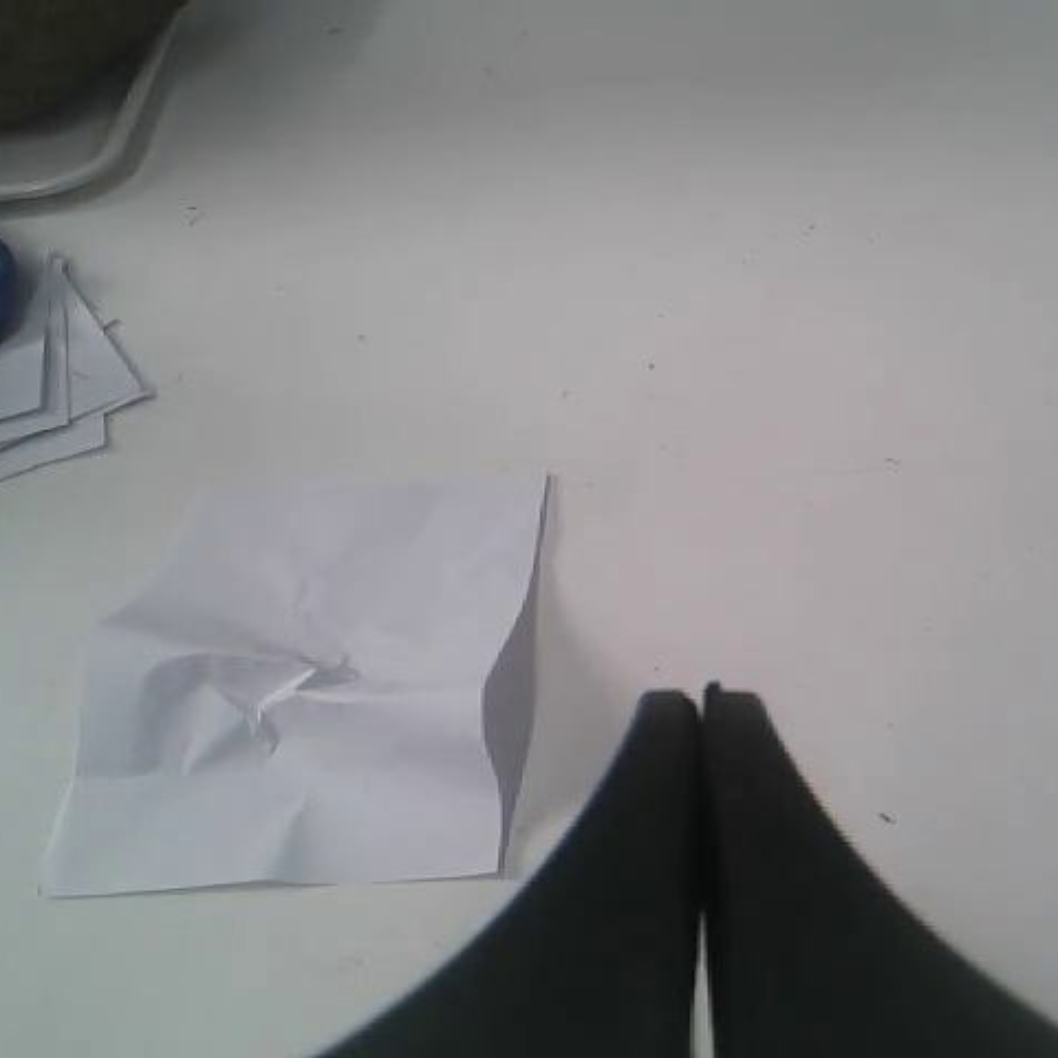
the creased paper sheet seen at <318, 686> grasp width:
0.107 metres
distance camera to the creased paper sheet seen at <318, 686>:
0.268 metres
